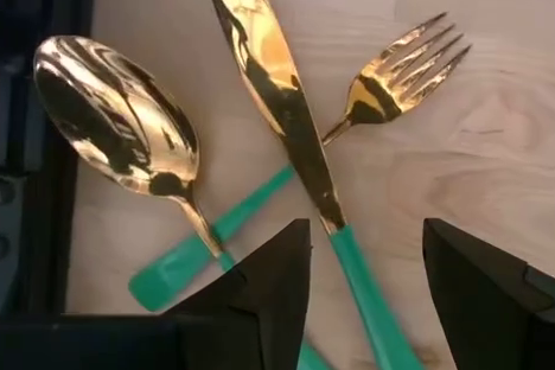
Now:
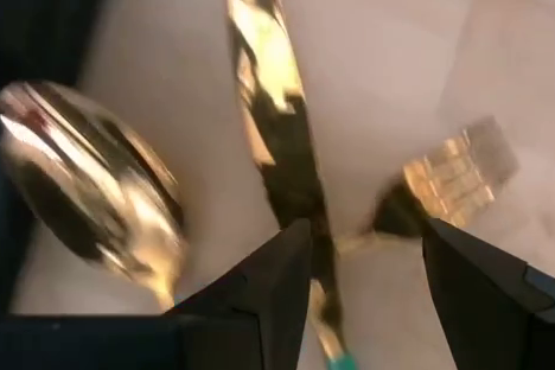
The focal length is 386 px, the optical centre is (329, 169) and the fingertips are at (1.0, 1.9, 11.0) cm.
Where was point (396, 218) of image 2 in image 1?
[367, 108]
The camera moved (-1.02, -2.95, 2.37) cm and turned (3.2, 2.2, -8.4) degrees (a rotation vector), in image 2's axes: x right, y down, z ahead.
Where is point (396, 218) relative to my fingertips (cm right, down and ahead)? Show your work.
Same point in image 1: (367, 108)
Lens distortion: small
Corrected for the turn = (367, 108) rotated by (-3.2, -2.2, 8.4) degrees = (359, 135)
Parallax in y = 135 - 218 = -83 px
Pixels from centre = 135 - 169 = -34 px
Depth = (focal length * move down - pixels from centre * move ahead) / parallax = (386 * (-2.95) - (-34) * 2.37) / (-83) = (-1138.7 - (-80.58)) / (-83) = -1058.12 / (-83) = 12.7 cm
Right of the camera = (x - centre x) * depth / focal length = (396 - 329) * 12.7 / 386 = 2.2 cm
Down from the camera = (y - centre y) * depth / focal length = (218 - 169) * 12.7 / 386 = 1.6 cm
From the fingertips = (right, down, depth) - fingertips = (2.2, 1.6, 12.7) - (1.0, 1.9, 11.0) = (1.2, -0.3, 1.7) cm
Between the fingers? no
